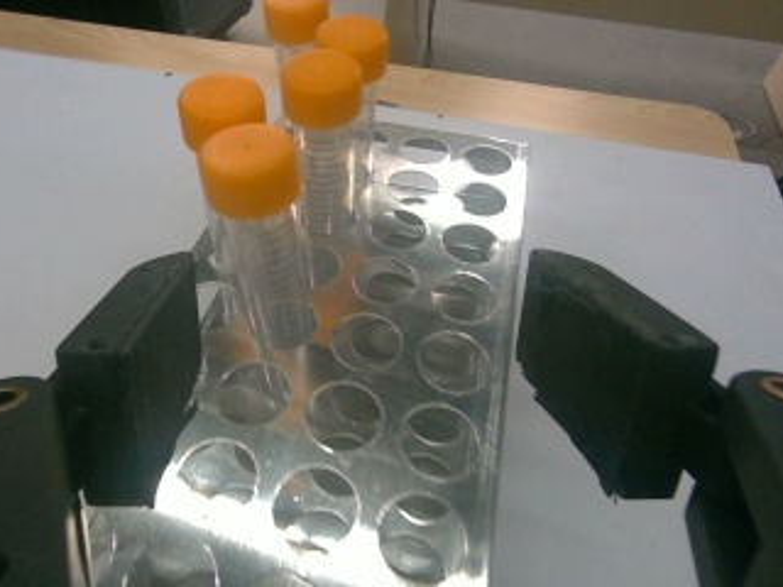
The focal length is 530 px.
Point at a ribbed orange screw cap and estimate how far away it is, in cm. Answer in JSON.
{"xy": [321, 74], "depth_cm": 13.2}
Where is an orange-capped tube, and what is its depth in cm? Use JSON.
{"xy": [248, 155], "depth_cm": 10.5}
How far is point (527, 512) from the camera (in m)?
0.189
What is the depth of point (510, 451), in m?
0.204
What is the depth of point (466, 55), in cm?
185.0
